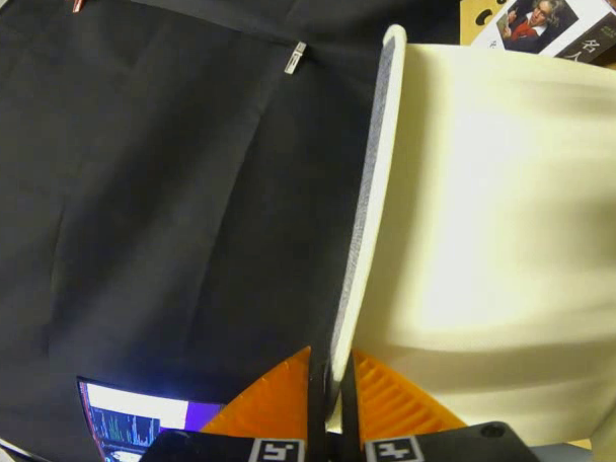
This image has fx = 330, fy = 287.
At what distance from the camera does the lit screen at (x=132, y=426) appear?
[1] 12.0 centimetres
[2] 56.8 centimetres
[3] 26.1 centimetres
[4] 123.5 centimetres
2
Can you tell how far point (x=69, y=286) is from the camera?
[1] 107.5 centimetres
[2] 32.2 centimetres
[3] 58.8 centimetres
3
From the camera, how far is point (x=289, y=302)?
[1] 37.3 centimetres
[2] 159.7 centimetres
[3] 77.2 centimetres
3
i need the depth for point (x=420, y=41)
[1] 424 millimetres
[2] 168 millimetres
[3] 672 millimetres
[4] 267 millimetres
3
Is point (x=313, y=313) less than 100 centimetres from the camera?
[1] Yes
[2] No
1
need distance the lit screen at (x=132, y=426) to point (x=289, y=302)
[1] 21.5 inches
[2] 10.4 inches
1
